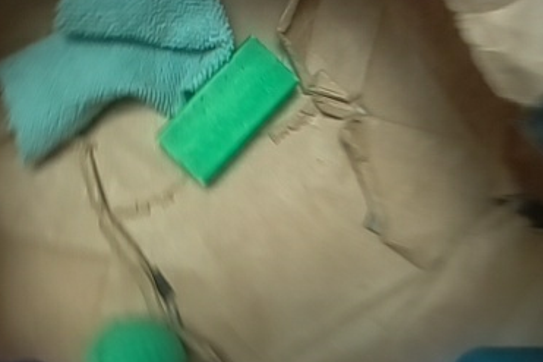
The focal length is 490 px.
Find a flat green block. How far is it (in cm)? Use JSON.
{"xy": [227, 109], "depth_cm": 20.4}
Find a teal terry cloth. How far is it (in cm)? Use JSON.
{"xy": [114, 30], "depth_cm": 18.9}
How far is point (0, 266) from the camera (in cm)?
21.4
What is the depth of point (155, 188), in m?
0.216
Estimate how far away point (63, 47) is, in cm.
19.5
